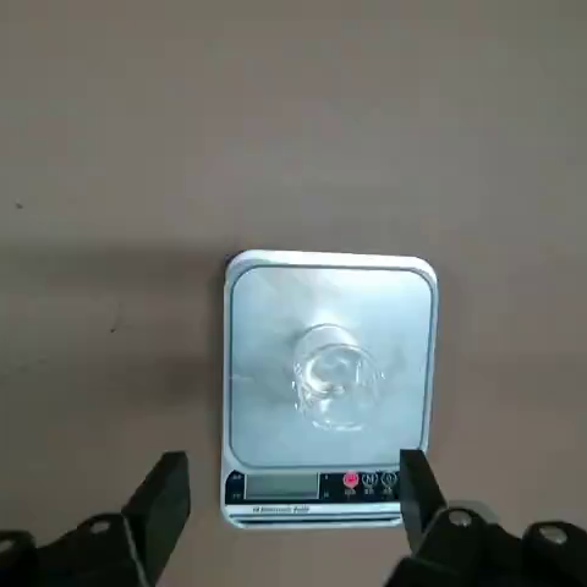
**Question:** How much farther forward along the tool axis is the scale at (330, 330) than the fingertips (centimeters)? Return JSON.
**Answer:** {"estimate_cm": 16.0}

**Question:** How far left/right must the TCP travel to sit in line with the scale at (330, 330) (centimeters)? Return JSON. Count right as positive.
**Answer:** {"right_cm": 1.3}

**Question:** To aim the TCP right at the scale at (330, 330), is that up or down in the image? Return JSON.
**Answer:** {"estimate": "up"}

